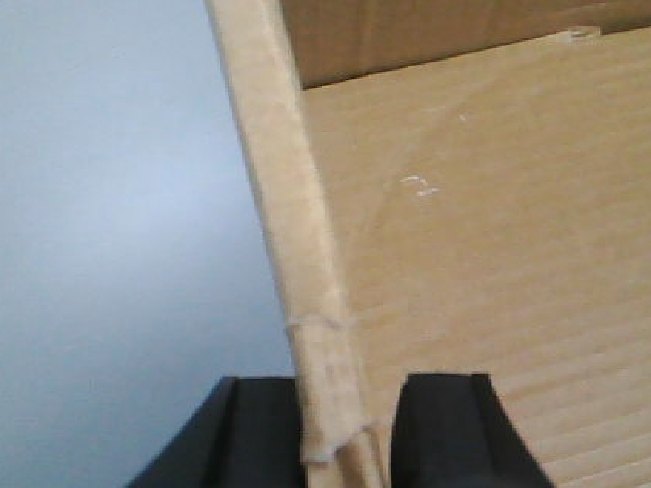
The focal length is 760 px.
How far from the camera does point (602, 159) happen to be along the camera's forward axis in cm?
31.9

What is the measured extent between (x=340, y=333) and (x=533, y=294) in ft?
0.698

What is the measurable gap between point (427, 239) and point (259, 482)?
221 millimetres

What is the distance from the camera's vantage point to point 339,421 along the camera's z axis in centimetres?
9.5

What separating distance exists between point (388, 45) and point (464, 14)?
0.033 metres

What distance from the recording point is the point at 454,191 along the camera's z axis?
0.310 metres

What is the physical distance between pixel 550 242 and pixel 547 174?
0.099ft

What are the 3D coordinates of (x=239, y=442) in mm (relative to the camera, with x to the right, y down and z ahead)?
(-11, 24, 95)

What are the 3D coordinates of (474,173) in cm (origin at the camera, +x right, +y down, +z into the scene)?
(6.2, -2.9, 31.3)

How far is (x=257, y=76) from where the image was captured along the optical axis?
0.106m

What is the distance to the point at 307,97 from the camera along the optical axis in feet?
1.065

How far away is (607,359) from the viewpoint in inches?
11.35

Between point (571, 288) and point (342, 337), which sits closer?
point (342, 337)

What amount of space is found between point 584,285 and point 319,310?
22.4 centimetres

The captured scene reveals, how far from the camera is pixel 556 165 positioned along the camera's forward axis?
1.038 feet

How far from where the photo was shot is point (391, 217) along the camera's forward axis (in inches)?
12.01

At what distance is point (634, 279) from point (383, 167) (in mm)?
108

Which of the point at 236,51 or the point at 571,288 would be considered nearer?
the point at 236,51

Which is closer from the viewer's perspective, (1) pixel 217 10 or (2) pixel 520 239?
(1) pixel 217 10

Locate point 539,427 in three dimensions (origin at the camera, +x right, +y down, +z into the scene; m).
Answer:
(0.077, 0.066, 0.277)

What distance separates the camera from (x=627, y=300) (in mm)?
296
